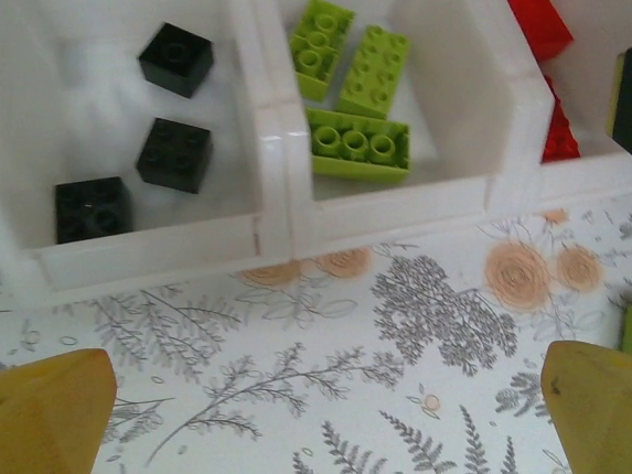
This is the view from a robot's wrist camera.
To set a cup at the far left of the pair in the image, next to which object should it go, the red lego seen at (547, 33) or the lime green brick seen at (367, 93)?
the lime green brick

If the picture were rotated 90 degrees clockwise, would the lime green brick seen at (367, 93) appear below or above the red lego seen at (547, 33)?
above

